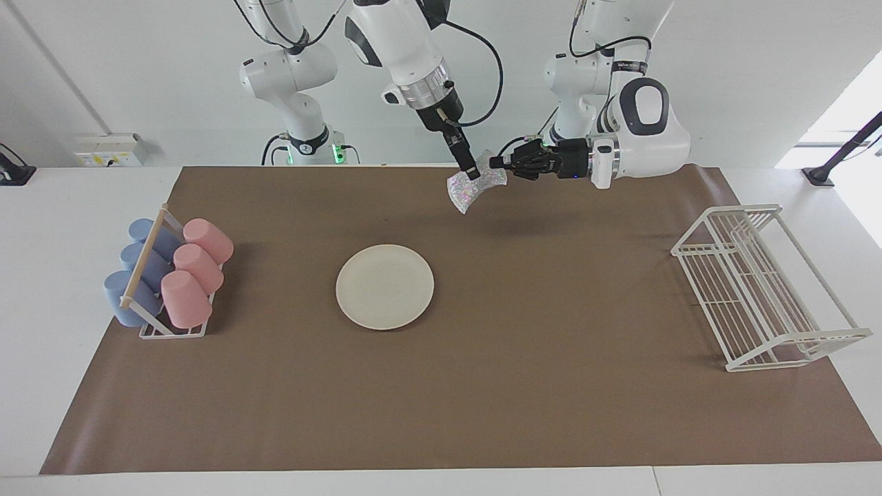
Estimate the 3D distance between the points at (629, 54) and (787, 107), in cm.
157.8
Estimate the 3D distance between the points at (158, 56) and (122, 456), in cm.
143.3
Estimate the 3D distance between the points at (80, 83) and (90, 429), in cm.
149.4
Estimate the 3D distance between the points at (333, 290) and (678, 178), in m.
1.028
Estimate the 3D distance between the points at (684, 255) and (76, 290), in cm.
145.6
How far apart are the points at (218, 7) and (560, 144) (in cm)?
134.2
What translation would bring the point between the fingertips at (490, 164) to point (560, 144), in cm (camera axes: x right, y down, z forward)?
12.5, -2.9, -4.0
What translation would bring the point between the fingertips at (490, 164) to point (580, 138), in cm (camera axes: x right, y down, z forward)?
16.5, -4.2, -3.1
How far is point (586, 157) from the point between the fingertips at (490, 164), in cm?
17.9
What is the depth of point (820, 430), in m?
0.845
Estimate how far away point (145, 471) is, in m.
0.773
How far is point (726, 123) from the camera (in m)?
1.942
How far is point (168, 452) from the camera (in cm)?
79.3
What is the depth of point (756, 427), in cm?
84.1
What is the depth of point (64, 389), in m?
0.855
